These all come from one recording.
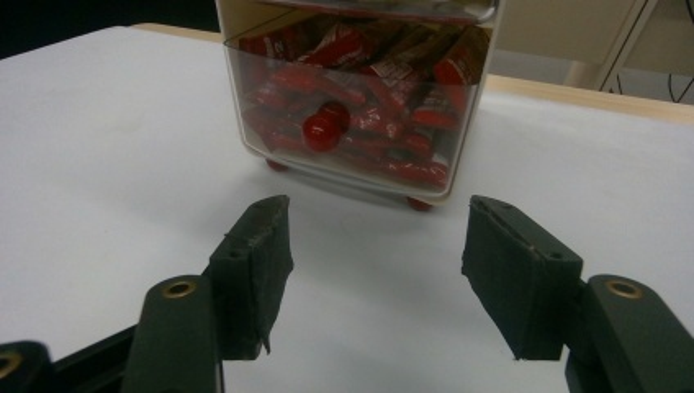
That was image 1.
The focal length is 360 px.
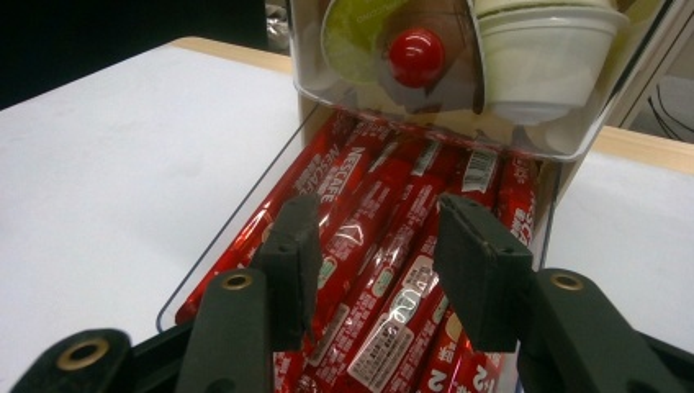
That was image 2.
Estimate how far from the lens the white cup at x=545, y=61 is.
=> 0.118 m
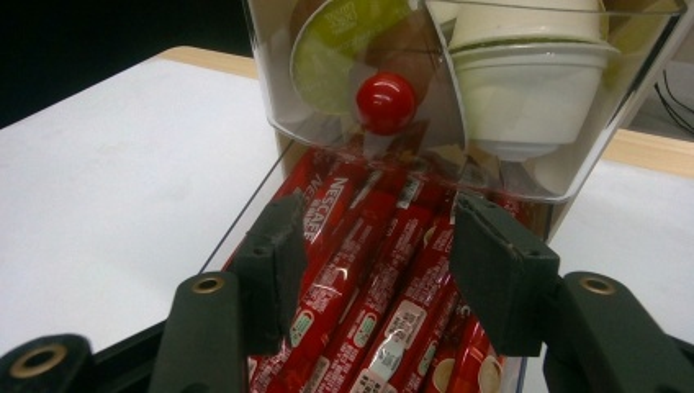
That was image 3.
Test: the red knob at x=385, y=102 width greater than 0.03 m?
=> no
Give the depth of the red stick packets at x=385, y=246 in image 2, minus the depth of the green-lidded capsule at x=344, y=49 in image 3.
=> 0.032 m
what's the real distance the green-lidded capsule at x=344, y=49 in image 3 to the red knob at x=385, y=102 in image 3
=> 0.037 m
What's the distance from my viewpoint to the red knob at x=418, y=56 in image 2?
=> 0.107 m
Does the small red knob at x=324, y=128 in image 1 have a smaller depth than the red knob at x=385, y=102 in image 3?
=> no
